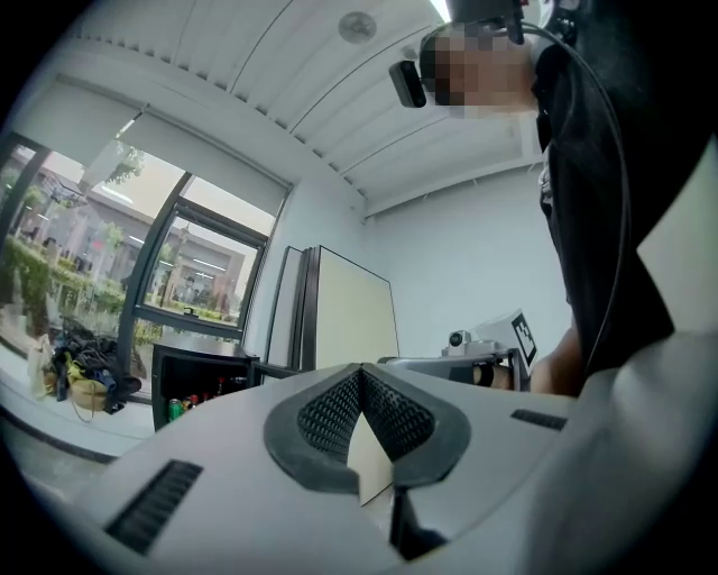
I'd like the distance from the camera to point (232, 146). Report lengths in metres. 1.093 metres.
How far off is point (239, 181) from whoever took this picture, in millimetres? 1226 millimetres.
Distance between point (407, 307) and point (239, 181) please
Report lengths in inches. 79.2 inches.
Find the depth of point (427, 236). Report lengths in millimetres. 1669 millimetres.
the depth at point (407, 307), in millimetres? 1615 millimetres.
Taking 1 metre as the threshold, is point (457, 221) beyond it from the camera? Yes.
